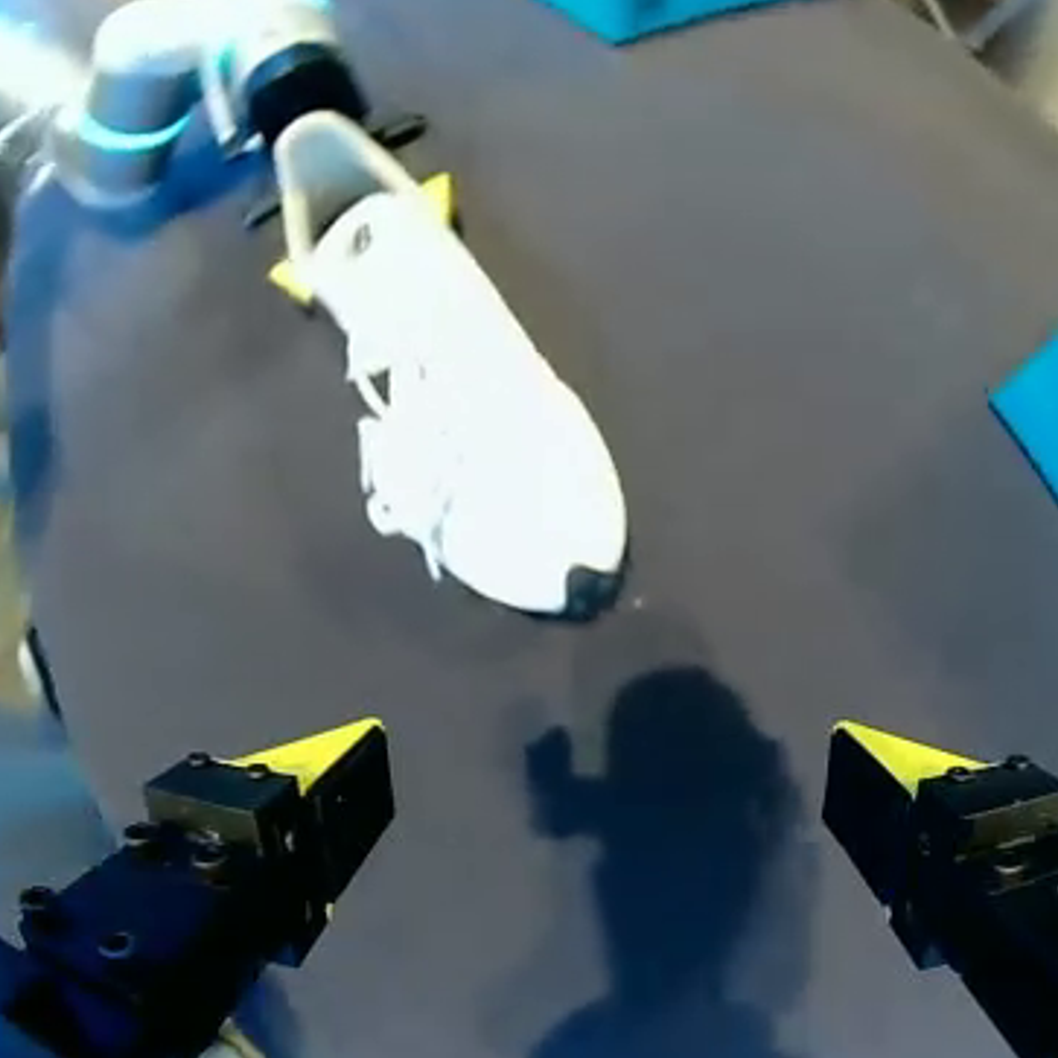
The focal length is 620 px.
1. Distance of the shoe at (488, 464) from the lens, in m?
Roughly 0.253 meters from the viewpoint.
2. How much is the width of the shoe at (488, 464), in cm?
Probably around 8.7 centimeters.
